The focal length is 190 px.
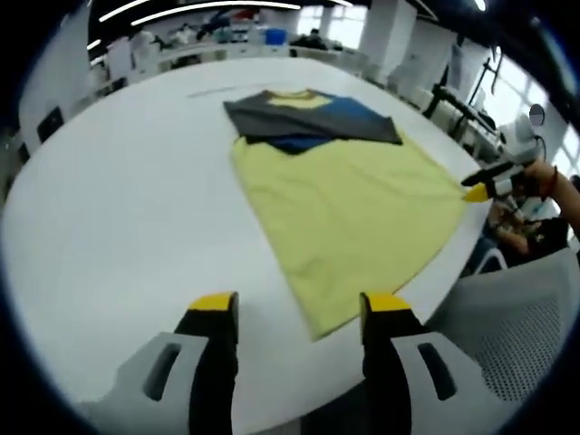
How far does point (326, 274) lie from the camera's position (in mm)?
149

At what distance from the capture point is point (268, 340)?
0.112 metres

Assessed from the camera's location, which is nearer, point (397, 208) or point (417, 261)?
point (417, 261)

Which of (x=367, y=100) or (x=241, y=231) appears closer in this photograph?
(x=241, y=231)

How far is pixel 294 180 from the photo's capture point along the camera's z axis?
0.685ft

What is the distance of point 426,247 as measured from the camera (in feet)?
0.584

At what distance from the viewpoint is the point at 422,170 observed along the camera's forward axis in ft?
0.898

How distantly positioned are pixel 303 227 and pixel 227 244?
2.70 inches

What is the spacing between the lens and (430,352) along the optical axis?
0.047 meters

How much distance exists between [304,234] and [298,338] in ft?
0.290

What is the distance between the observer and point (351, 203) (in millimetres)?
200

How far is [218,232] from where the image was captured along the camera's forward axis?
15.8 centimetres

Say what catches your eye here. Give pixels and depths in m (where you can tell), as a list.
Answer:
- garment (349, 204): 0.199 m
- white worktop (109, 199)

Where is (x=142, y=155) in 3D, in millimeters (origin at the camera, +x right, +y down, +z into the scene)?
(-228, -85, 208)

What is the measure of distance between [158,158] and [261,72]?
514mm

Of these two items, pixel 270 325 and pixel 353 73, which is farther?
pixel 353 73

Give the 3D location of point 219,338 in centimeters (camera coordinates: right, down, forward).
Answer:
(-3.2, 5.3, 6.3)

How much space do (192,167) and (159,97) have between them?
40.5cm
